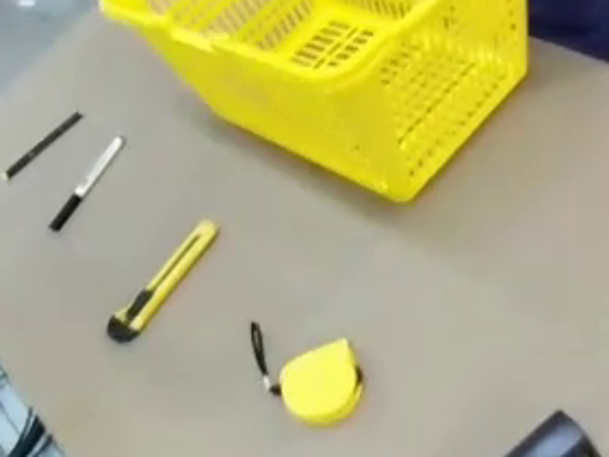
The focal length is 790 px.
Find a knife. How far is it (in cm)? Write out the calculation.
Position in the image: (161, 282)
Edge pixels: (112, 339), (218, 228)
Size in pixels = sqrt((218 - 112)**2 + (339 - 228)**2) = 153 px
Physical size ~ 14.5 cm
Distance from the camera = focal length * physical size / size in pixels = 790 * 14.5 / 153 = 74.9 cm
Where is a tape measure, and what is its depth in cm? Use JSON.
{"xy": [317, 382], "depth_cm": 58.7}
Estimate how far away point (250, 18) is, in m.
0.804
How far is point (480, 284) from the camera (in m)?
0.596
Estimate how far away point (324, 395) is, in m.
0.579
